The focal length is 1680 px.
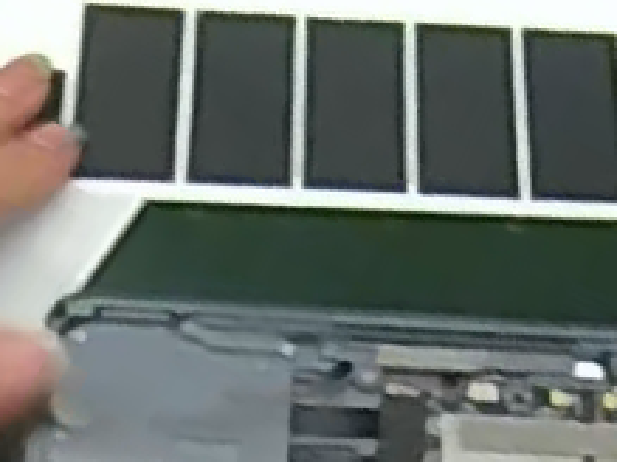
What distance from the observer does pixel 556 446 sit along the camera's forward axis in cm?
34.4

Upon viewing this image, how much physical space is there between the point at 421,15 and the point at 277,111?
0.046m

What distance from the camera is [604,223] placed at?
0.393 m

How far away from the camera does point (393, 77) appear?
41.1cm

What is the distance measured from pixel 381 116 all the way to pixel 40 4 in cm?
8.6

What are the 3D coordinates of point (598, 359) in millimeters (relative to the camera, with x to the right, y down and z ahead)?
(62, 27, 357)

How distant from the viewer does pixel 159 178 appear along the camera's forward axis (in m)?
0.392

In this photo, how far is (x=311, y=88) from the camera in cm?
40.8

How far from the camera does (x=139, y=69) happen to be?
40.8 cm

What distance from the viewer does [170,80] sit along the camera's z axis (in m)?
0.407

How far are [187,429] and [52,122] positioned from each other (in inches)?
3.51

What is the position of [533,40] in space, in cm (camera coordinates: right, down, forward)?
(5.6, -4.8, 41.8)

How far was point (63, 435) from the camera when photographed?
337mm

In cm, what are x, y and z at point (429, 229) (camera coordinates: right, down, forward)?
(2.8, 0.0, 39.0)

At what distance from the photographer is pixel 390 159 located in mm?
399

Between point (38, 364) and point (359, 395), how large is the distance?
65 millimetres

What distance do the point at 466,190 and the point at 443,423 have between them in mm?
71

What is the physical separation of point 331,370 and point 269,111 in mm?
80
